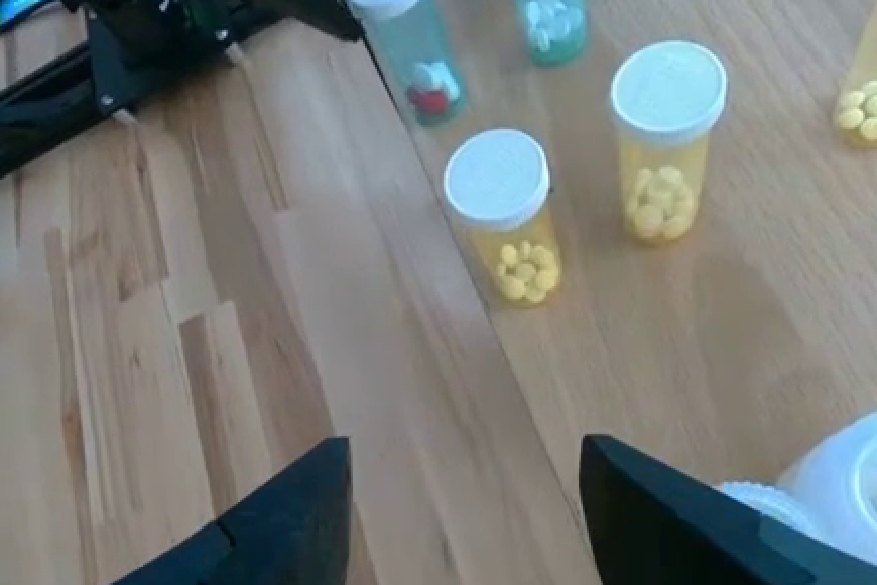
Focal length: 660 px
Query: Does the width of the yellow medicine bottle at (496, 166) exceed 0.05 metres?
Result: Nope.
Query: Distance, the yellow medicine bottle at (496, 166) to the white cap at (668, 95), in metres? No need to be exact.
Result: 0.04 metres.
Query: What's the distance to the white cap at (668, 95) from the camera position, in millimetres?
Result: 156 millimetres.
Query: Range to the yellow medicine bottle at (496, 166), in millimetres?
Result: 164 millimetres.
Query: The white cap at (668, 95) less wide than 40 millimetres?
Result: Yep.
